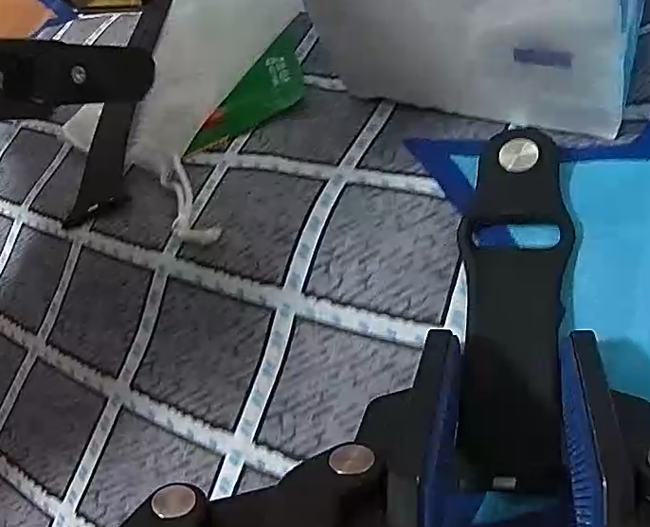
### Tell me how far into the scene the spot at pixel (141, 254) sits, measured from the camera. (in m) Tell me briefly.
Approximately 0.176 metres.

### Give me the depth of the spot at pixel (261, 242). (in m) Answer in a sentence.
The spot at pixel (261, 242) sits about 0.161 metres away.

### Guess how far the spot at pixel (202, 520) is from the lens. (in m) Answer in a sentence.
That's 0.074 metres.

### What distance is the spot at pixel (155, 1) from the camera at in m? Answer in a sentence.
It's 0.259 metres away.

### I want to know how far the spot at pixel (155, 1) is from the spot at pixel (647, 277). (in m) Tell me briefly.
Approximately 0.249 metres.

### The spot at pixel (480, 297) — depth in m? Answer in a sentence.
That's 0.129 metres.

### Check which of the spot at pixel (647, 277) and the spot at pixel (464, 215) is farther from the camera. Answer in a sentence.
That would be the spot at pixel (464, 215).

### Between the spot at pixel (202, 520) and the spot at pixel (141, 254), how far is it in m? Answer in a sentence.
It comes to 0.115 metres.

